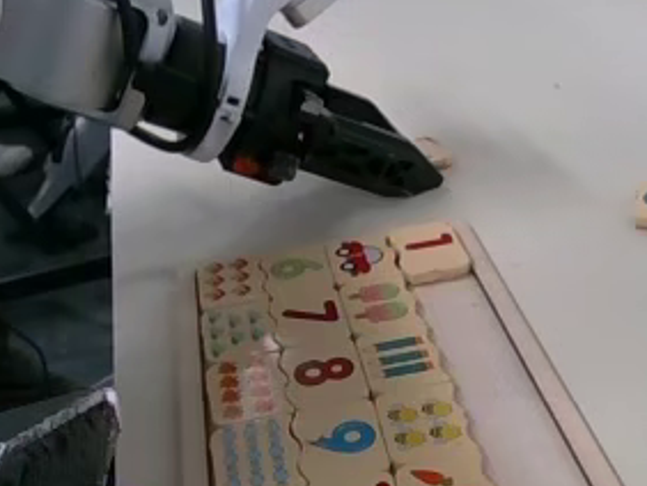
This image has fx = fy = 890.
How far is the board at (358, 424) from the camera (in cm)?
30.4
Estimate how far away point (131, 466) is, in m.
0.300
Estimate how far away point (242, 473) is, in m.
0.282
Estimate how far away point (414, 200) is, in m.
0.422
